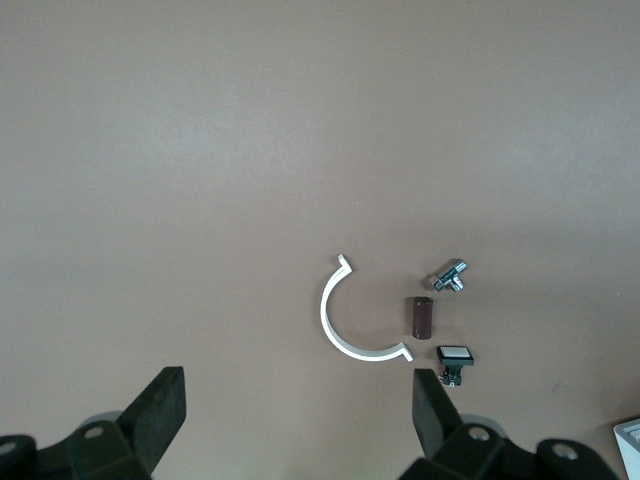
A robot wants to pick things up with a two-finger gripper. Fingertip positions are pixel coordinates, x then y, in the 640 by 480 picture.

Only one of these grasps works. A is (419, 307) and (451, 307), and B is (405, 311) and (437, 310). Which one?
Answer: B

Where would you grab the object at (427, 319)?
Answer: [[406, 315], [436, 316]]

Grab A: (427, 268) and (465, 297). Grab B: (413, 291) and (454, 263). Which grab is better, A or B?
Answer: A

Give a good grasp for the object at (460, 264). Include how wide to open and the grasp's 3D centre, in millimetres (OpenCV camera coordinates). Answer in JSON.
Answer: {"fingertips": [[439, 263], [463, 292]], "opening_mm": 59, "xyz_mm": [199, 53, 601]}

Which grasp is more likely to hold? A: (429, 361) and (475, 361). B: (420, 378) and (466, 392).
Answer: A

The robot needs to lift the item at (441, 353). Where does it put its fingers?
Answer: [[429, 356], [466, 367]]

